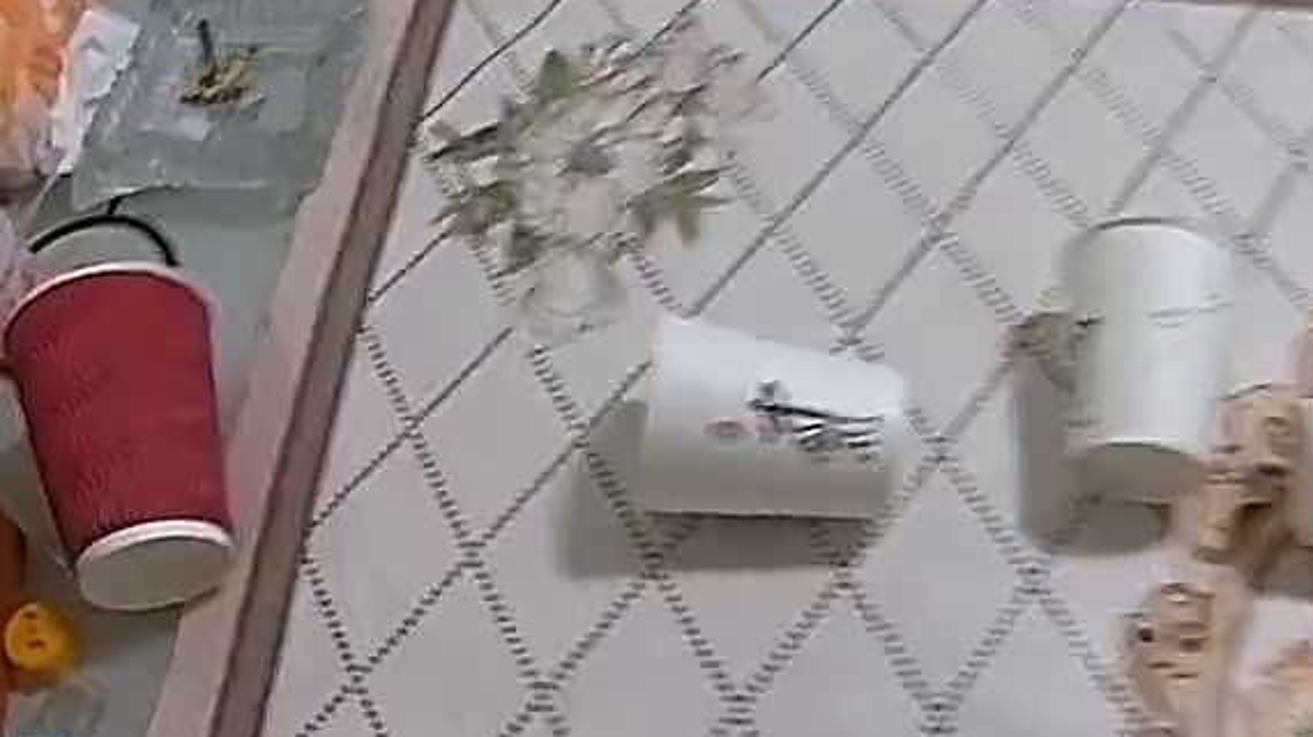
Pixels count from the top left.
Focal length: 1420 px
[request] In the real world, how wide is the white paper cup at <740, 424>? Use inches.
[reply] 2.3 inches
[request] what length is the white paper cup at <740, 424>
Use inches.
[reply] 3.8 inches
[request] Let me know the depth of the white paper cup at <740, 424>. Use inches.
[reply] 18.7 inches
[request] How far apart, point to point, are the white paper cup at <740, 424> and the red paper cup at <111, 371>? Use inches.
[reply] 9.1 inches
